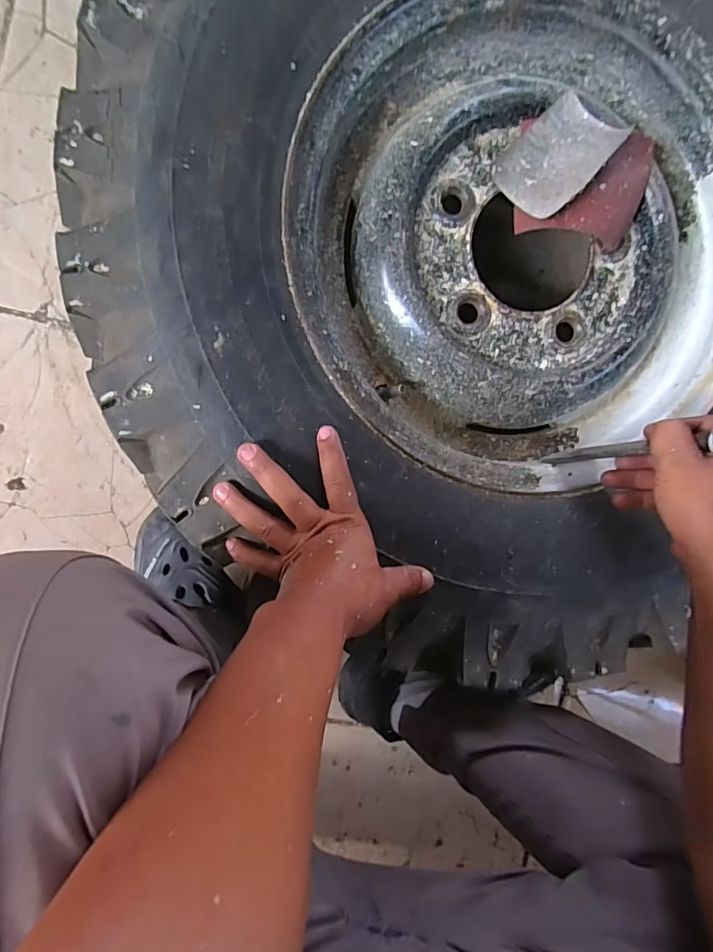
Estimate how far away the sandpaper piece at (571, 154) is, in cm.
42.2
